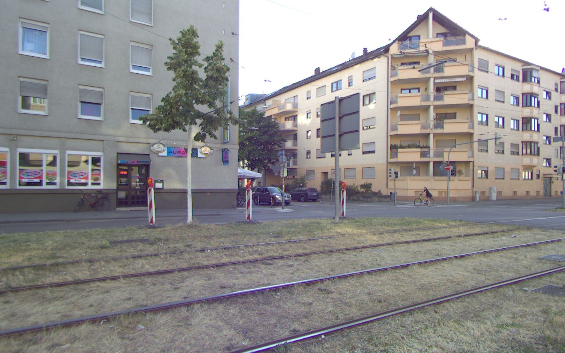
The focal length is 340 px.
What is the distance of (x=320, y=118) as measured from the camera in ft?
43.1

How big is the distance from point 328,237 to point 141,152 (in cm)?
1410

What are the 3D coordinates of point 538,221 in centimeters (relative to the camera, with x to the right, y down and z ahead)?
(949, 160, 1322)

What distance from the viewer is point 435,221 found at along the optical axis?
40.2 feet

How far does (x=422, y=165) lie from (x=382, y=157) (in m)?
4.28

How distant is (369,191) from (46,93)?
2941 centimetres

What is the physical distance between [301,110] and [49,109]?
125ft

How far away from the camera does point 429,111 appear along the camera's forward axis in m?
36.1

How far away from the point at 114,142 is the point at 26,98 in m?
6.97

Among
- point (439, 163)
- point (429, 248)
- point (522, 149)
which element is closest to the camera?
point (429, 248)

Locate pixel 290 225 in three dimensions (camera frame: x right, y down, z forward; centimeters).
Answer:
(23, 144, 1044)

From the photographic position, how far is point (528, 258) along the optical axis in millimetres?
6862

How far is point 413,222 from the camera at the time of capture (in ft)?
39.8

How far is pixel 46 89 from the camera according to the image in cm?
1647

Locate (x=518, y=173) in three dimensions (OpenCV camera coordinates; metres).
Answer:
(28.07, -0.30, 42.32)

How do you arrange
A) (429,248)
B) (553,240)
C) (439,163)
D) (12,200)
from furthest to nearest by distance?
(439,163), (12,200), (553,240), (429,248)

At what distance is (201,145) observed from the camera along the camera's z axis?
20.8m

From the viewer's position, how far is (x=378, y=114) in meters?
39.4

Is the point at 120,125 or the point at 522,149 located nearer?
the point at 120,125

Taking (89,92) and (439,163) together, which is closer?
(89,92)

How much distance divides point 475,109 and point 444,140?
4426mm

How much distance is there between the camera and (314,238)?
8.60 m

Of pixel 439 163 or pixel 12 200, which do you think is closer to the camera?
pixel 12 200
